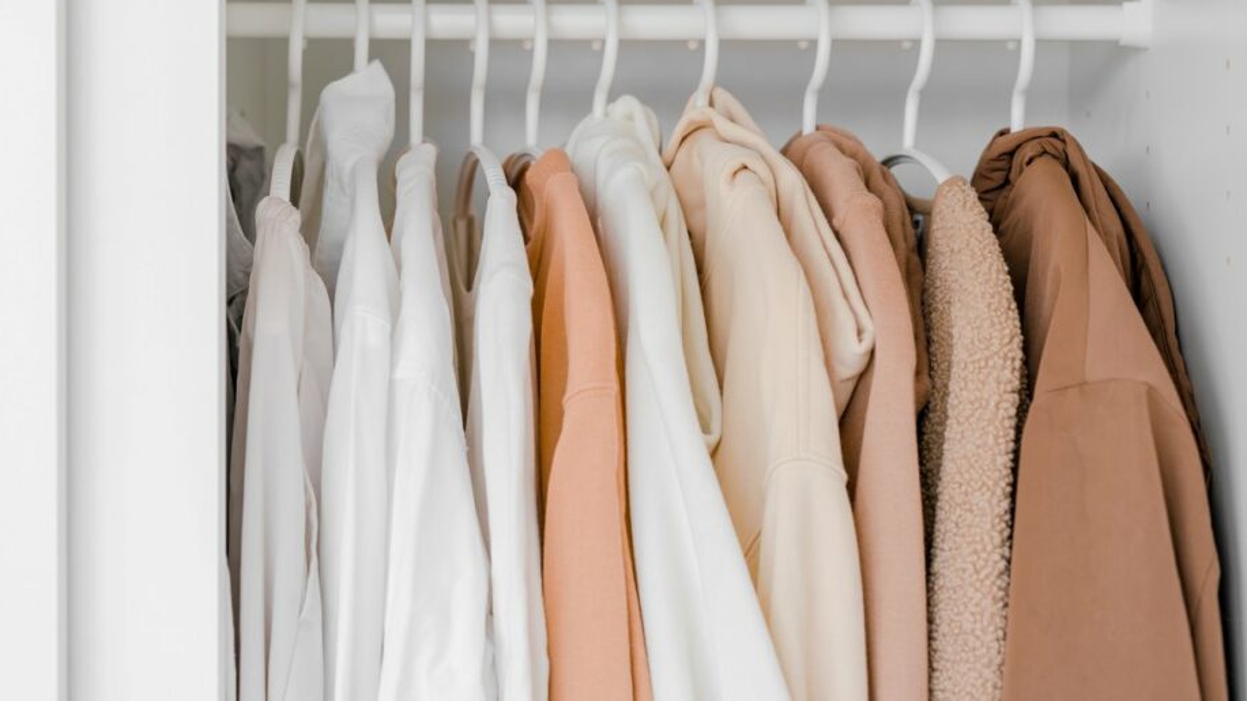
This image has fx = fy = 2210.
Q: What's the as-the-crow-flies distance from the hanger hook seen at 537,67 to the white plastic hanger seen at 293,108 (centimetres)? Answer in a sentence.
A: The straight-line distance between the hanger hook seen at 537,67 and the white plastic hanger seen at 293,108 is 17cm.
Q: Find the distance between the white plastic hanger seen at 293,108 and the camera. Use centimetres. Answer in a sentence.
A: The distance from the camera to the white plastic hanger seen at 293,108 is 157cm.
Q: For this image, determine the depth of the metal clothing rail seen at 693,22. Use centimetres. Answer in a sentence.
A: The range from the camera to the metal clothing rail seen at 693,22 is 158cm.
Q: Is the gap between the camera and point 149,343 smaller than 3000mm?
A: yes
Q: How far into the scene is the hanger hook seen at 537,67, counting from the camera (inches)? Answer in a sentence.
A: Looking through the camera, the hanger hook seen at 537,67 is about 62in away.
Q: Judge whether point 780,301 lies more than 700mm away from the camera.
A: yes
